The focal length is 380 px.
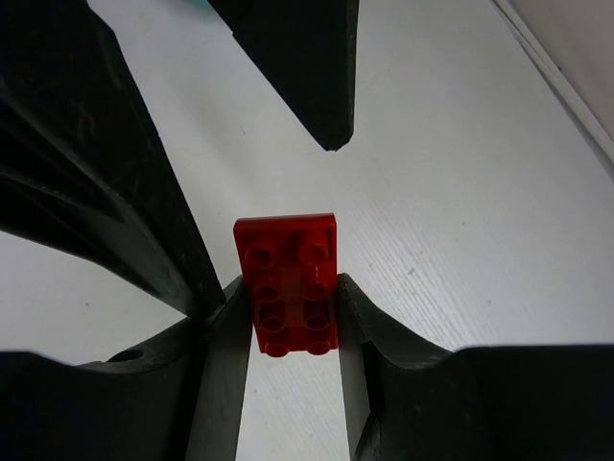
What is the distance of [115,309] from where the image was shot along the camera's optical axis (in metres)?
0.35

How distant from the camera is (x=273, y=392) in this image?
343 mm

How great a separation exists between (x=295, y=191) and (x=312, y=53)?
0.741 feet

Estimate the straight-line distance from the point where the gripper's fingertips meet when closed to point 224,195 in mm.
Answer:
223

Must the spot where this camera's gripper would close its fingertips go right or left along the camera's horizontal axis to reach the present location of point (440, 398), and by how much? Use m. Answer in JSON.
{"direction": "right", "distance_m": 0.019}

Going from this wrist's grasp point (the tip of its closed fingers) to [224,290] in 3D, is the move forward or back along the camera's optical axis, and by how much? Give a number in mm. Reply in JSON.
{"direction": "back", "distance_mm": 24}

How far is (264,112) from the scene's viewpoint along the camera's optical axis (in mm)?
358

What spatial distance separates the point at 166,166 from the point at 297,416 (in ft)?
1.07

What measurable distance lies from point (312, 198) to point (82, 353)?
0.834 ft

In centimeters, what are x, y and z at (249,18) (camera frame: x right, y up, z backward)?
(-2.1, 7.5, -13.1)

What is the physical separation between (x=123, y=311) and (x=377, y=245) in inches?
9.52

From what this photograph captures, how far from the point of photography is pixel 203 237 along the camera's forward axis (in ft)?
1.16

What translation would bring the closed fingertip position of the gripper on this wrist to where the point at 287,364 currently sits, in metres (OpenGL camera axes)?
(-0.014, -0.100, -0.195)

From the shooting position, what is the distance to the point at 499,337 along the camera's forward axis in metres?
0.35

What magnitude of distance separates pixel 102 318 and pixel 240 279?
0.28 meters

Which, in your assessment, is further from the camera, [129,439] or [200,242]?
[200,242]

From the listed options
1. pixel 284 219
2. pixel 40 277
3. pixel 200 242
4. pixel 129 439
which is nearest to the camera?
pixel 129 439

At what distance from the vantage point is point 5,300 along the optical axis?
34.7cm

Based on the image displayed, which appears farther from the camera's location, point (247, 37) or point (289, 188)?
point (289, 188)

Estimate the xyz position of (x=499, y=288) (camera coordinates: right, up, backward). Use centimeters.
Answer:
(17.6, -5.1, -34.9)

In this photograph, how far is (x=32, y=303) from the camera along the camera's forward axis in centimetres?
34.6

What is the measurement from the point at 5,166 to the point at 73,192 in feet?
0.04

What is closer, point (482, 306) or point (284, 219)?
point (284, 219)

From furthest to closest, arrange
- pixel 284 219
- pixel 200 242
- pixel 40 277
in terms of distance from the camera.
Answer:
pixel 40 277
pixel 284 219
pixel 200 242

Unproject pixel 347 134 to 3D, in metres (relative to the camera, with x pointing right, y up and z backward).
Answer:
(0.015, 0.038, -0.146)

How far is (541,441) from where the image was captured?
0.03 m

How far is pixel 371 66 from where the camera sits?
0.36 meters
